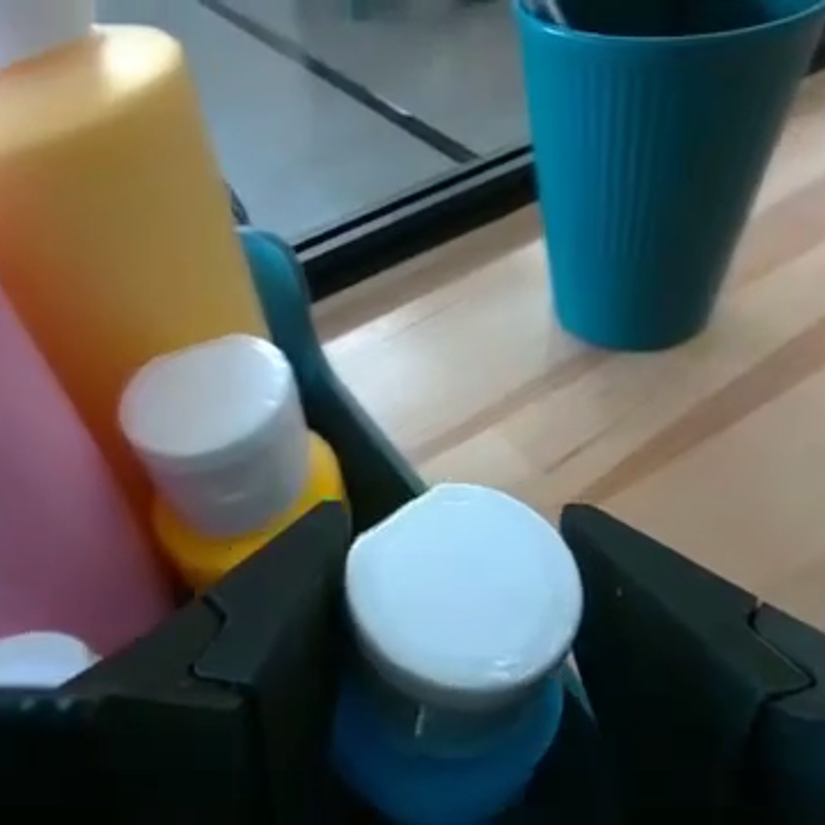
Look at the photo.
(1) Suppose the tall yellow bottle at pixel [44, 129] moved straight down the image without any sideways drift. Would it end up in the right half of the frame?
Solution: no
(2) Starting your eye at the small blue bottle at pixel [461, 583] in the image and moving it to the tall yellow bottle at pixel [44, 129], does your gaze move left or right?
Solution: left
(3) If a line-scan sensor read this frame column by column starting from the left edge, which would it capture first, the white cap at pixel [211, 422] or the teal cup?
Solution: the white cap
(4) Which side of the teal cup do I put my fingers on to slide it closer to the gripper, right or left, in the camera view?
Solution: right
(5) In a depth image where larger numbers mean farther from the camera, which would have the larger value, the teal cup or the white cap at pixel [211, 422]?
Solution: the teal cup
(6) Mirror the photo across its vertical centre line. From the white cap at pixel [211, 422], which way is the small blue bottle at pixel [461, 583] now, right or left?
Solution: left
